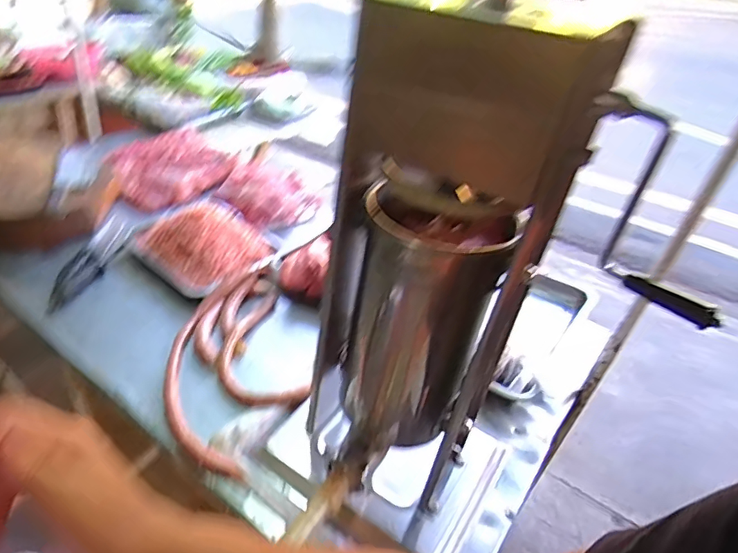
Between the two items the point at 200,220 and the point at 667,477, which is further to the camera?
the point at 667,477

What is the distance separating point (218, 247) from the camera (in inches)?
40.22

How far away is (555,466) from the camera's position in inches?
64.02

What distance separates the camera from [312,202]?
1.231 m

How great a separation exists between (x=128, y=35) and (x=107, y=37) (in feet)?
0.289

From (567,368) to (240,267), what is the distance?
0.738 m

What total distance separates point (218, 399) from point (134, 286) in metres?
0.331

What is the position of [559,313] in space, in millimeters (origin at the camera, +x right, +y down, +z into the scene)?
(387, 76, 1078)

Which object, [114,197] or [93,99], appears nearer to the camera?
[114,197]

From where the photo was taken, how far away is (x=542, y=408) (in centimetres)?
86.1

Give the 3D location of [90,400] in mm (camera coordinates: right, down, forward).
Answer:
(-535, 238, 920)

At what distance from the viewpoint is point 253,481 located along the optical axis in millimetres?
680

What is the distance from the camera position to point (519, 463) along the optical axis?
77.5cm

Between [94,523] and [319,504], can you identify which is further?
[319,504]

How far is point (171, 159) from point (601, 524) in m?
1.570

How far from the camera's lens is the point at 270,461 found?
2.273ft

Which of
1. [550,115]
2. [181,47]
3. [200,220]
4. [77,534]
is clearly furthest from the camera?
[181,47]

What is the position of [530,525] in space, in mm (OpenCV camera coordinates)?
(439, 685, 1434)

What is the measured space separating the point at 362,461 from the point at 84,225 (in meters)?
0.828

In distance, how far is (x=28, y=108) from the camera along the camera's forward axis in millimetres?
1398

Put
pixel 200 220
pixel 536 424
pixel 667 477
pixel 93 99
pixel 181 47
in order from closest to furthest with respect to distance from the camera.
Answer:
pixel 536 424, pixel 200 220, pixel 93 99, pixel 667 477, pixel 181 47

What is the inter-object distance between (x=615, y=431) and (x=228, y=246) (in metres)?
1.451

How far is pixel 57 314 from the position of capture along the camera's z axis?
88.9 centimetres
